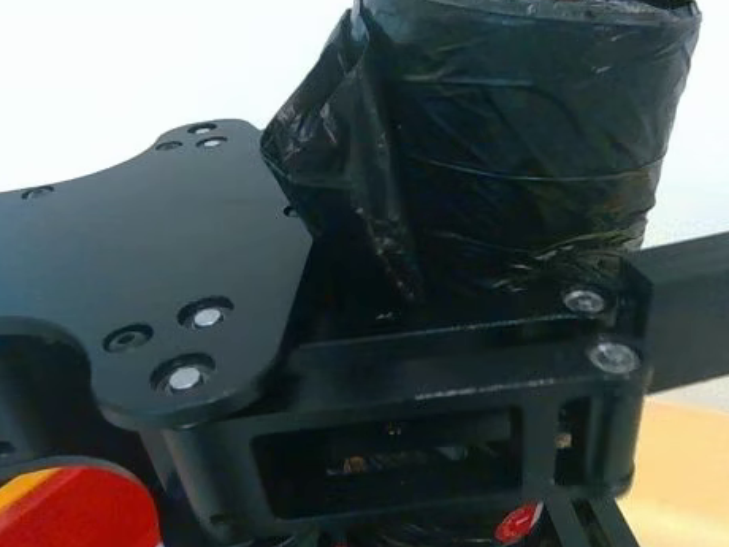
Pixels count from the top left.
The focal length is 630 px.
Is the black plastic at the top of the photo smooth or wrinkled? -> Wrinkled
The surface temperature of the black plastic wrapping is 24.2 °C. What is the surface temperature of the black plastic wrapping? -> 24.2 °C
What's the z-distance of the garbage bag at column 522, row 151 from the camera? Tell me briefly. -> I'd say 3.1 inches.
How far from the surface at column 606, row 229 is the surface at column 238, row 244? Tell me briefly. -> Somewhere around 2.0 inches.
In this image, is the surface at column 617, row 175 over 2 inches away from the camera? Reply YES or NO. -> YES
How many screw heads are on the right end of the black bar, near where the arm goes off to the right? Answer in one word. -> Two
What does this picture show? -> A close view of black mechanical parts with screws, with something wrapped in shiny black plastic behind them, a red and yellow object at the lower left, and a pale background.
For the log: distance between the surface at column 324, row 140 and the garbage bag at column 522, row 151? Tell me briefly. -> Roughly 1.0 inches in a straight line.
